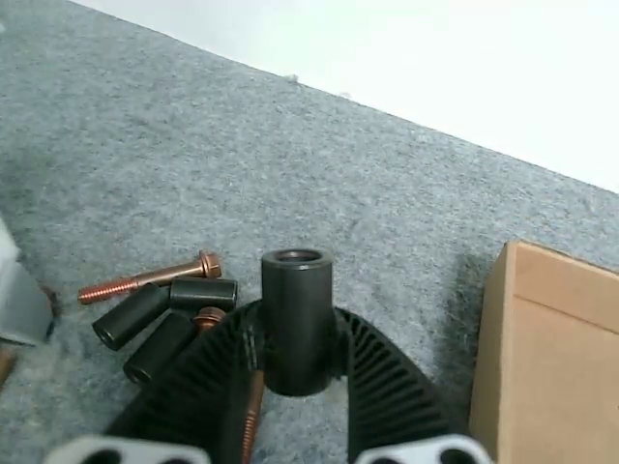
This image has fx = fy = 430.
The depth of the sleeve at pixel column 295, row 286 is 4.4 in.
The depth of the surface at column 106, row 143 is 13.1 in.
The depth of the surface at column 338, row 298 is 10.0 in.
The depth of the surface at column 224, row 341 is 4.2 in.
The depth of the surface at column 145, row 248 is 10.2 in.
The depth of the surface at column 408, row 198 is 13.5 in.
